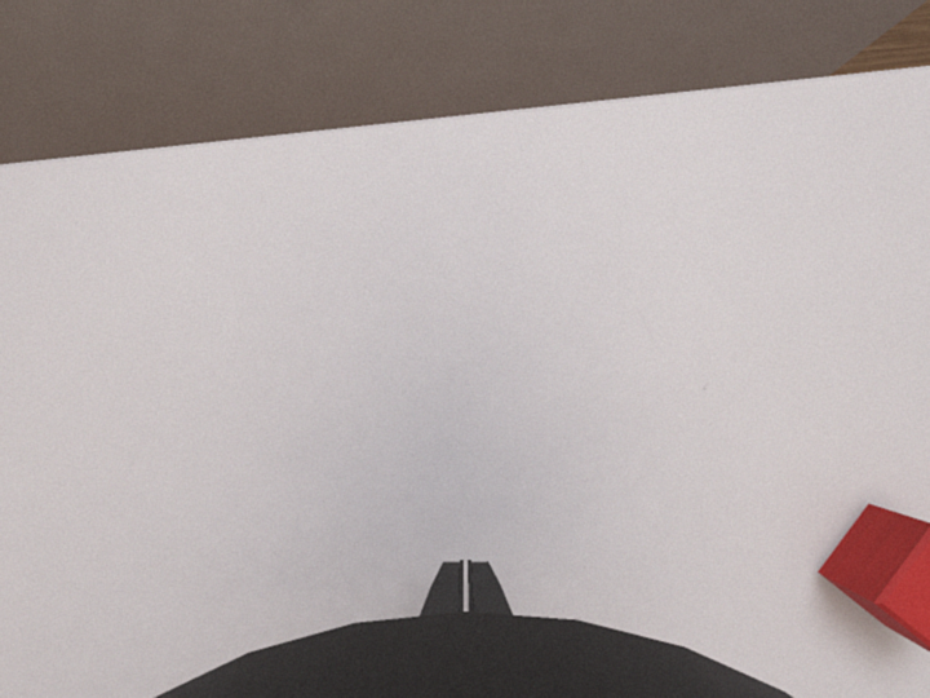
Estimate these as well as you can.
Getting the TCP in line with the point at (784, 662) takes 102 mm to the right and 45 mm down.
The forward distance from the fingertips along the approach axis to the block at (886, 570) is 19 mm.
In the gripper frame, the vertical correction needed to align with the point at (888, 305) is 69 mm up.
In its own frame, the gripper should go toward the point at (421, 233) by 14 mm to the left and 92 mm up.
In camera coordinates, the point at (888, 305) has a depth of 193 mm.
